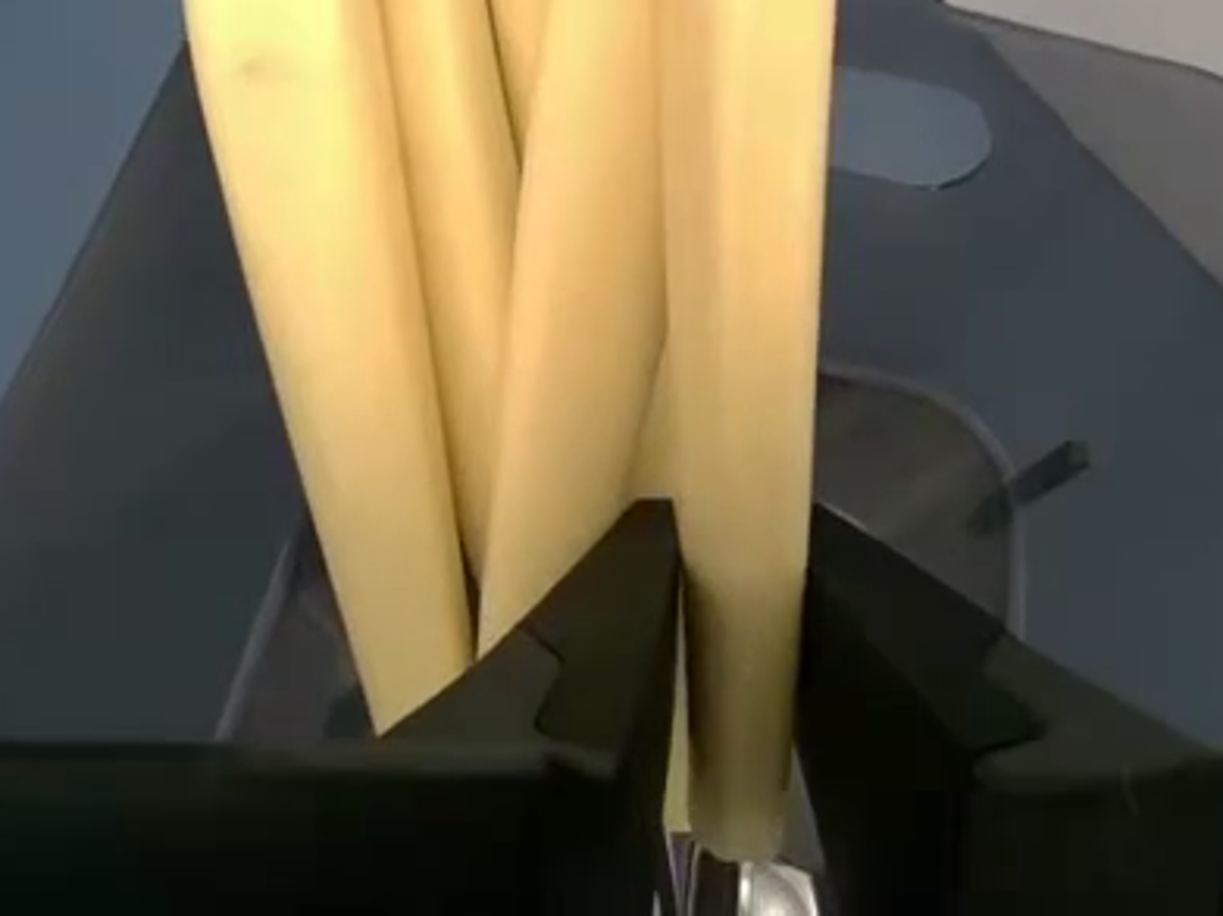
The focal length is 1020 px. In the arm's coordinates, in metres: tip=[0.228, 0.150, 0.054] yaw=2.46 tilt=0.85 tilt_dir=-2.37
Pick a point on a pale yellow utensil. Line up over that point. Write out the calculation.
Pale yellow utensil: at (749, 261)
Where the gripper would land: (719, 540)
Gap right in the picture: about -0.006 m, after correcting for the viewing angle (in raw pixels, the point is right of the landing spot)
Gap up in the picture: about 0.008 m
Picture right, in the arm's axes = (cos(yaw), sin(yaw)) = (cos(2.46), sin(2.46)) = (-0.777, 0.630)
Picture up, in the arm's axes = (-sin(yaw), cos(yaw)) = (-0.630, -0.777)
Move = gap right * picture right + gap up * picture up = -0.006 * (-0.777, 0.630) + 0.008 * (-0.630, -0.777) = (0.000, -0.010) m
Goal = tip + move = (0.228, 0.150) + (0.000, -0.010) = (0.228, 0.140) m
Distance to move = sqrt(0.000^2 + (-0.010)^2) = 0.010 m
Already lined up (within 0.02 m)? 0.010 < 0.02, so yes
